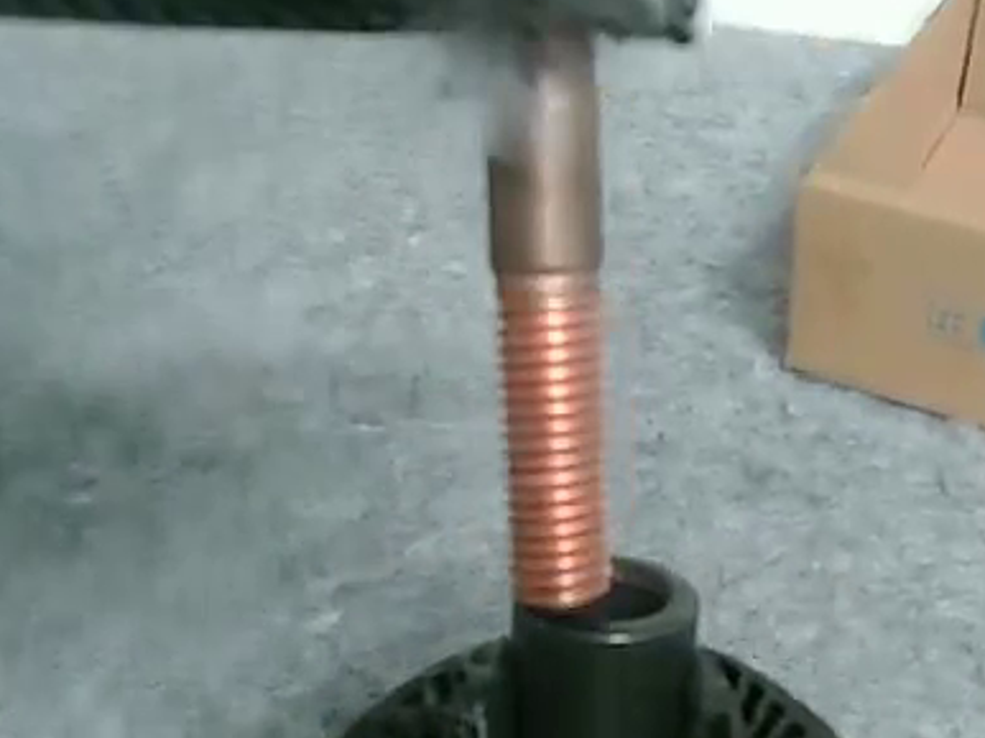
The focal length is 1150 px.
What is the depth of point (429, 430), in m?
0.270
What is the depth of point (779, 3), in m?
0.429
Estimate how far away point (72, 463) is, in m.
0.264
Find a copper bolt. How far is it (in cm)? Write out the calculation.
Location: (542, 154)
Edges: (541, 34), (553, 609)
Apparent size = sqrt((553 - 541)^2 + (609 - 34)^2) = 575 px
Real size: about 5.2 cm
Distance = focal length * real size / apparent size = 1150 * 5.2 / 575 = 10.4 cm
